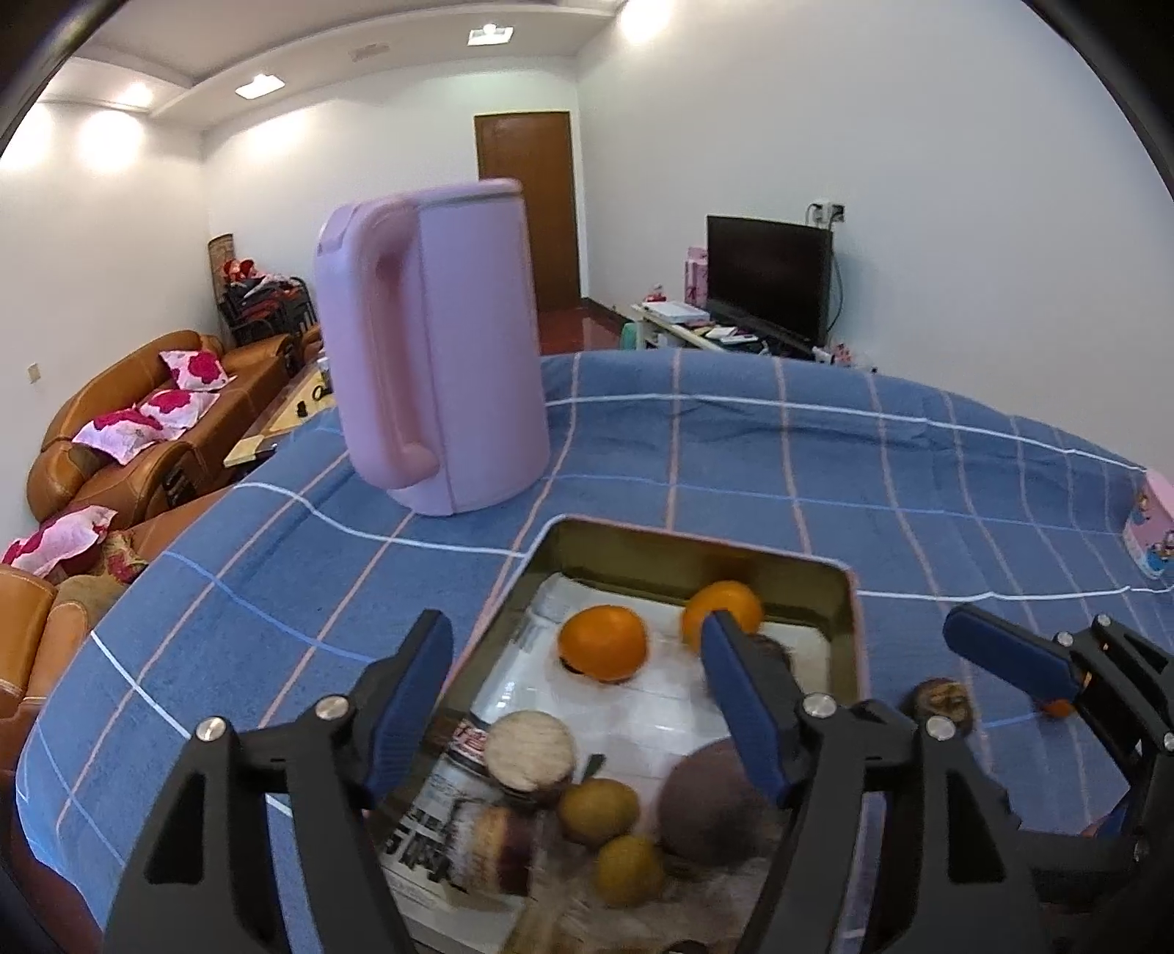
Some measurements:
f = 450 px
> Which of the two, the orange at (601, 641) or the pink kettle, is physically smaller?
the orange
> Relative to where the blue checked cloth at (947, 501) is, is the orange at (601, 641) farther from the lens or closer to it?
closer
> Up or down in the image: which way must the blue checked cloth at (947, 501) move to reach the pink kettle?
up
